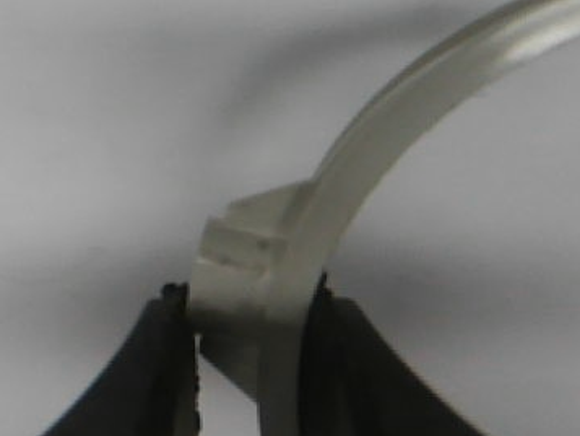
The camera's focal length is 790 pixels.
Pixel column 147, row 365 is at a depth of 0.100 m.
Pixel column 116, row 174 is at a depth of 0.219 m.
Pixel column 88, row 44 is at a depth of 0.213 m.
Pixel column 413, row 418 is at a depth of 0.087 m.
